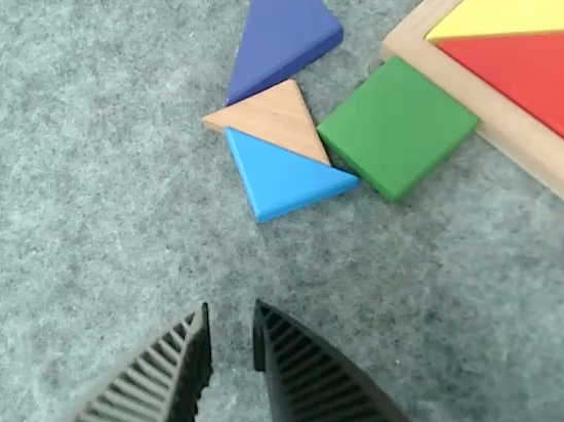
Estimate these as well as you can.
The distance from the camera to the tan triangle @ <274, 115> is 15.5 cm.
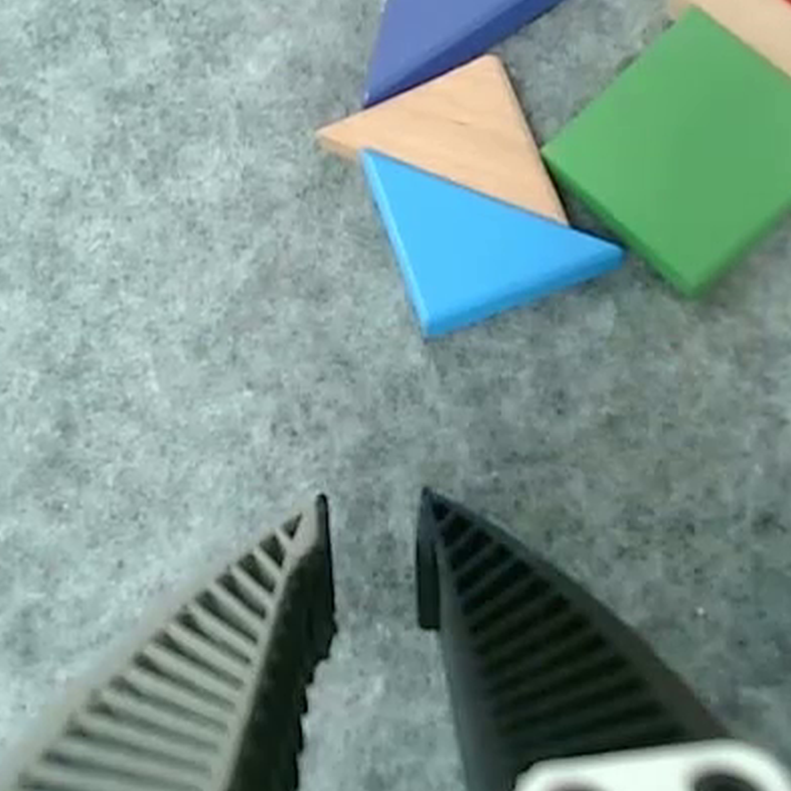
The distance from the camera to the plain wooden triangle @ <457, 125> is 15.5 cm.
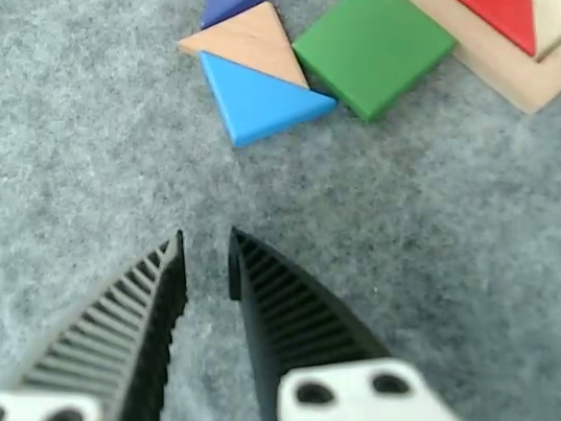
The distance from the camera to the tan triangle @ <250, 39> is 15.6 cm.
